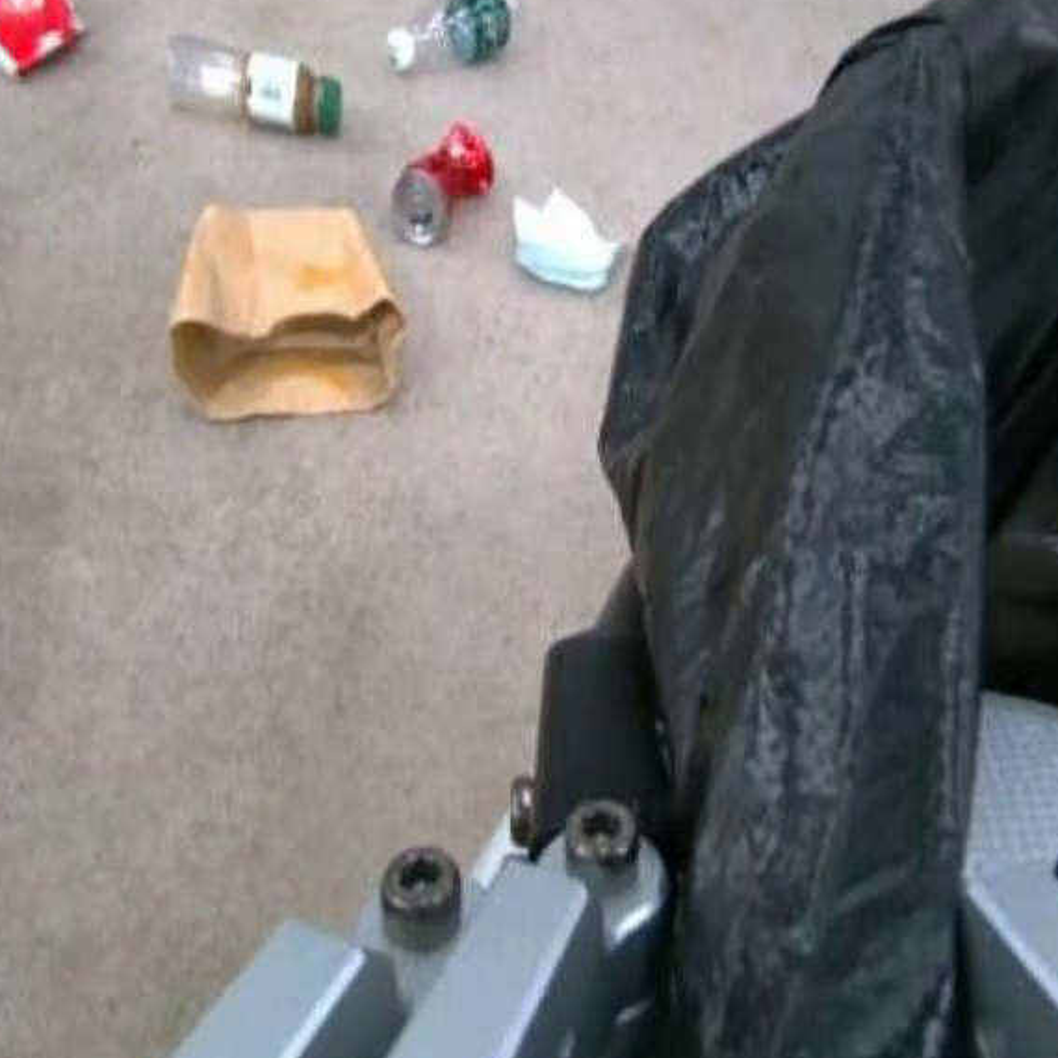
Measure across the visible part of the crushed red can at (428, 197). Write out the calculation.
Physical span ≈ 11.8 cm
Endpoints: (395, 232), (485, 141)
Span in pixels = √((485 - 395)² + (232 - 141)²) = 128 px
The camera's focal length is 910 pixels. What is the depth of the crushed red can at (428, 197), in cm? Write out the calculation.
Depth = focal length × physical span / span in pixels = 910 × 11.8 / 128 = 83.9 cm
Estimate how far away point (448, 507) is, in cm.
69.8
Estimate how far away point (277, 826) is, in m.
0.536
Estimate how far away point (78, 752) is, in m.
0.538
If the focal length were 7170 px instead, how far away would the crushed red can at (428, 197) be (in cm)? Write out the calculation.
Depth = focal length × physical span / span in pixels = 7170 × 11.8 / 128 = 661.0 cm
